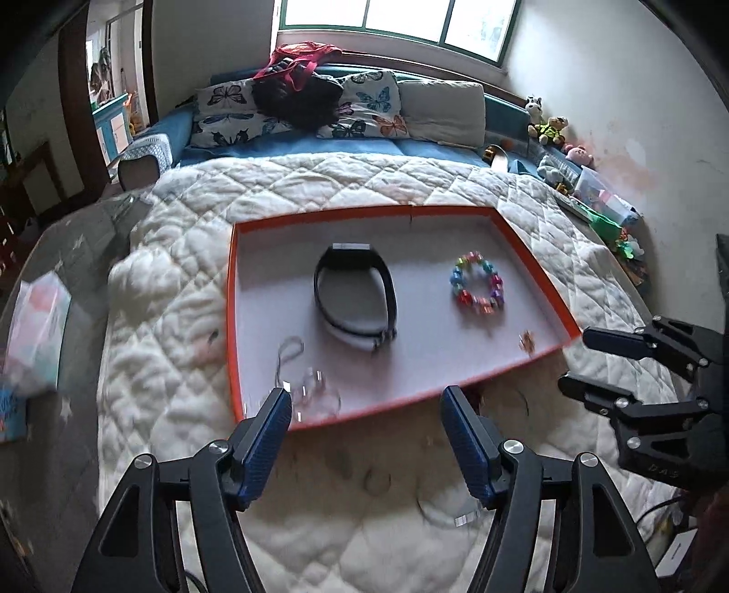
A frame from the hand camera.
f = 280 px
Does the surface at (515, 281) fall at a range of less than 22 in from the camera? Yes.
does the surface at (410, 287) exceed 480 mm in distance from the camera No.
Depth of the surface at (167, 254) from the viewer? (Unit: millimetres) 257 mm.
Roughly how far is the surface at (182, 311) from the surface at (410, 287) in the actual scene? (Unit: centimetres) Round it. 23 cm.
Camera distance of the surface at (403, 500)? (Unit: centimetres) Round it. 17 cm.
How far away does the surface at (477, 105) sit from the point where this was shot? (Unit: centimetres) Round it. 147 cm.
